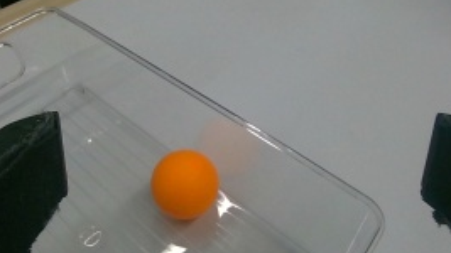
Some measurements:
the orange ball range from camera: 20.7 centimeters.
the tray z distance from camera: 21.8 centimeters.
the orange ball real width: 3.9 centimeters.
